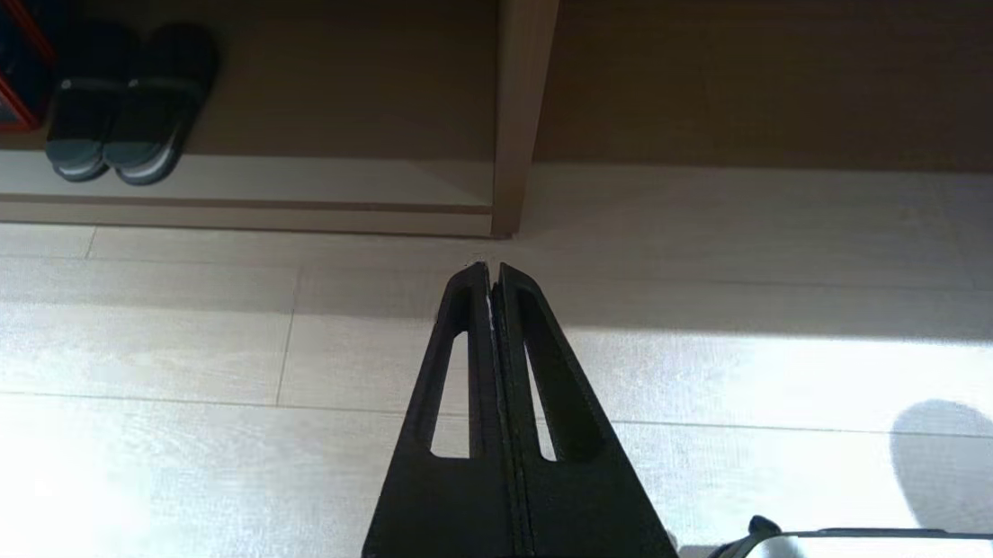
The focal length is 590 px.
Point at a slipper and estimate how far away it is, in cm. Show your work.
Position in the image: (175, 65)
Edge pixels: (127, 90), (196, 117)
Span in pixels = √((196 - 127)² + (117 - 90)²) = 74 px
True span ≈ 9.9 cm
Distance from the camera = focal length × true span / span in pixels = 590 × 9.9 / 74 = 78.9 cm
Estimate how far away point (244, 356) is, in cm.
74.4
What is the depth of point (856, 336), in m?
0.732
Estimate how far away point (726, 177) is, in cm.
83.9
